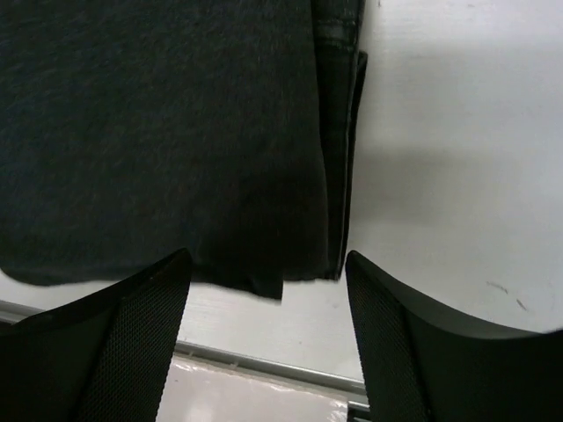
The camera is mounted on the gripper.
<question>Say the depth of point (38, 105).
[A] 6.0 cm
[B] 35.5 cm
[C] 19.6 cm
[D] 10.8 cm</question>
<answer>C</answer>
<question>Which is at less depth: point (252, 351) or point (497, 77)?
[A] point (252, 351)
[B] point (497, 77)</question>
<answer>B</answer>
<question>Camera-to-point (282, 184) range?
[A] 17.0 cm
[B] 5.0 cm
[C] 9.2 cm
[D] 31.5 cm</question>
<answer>A</answer>
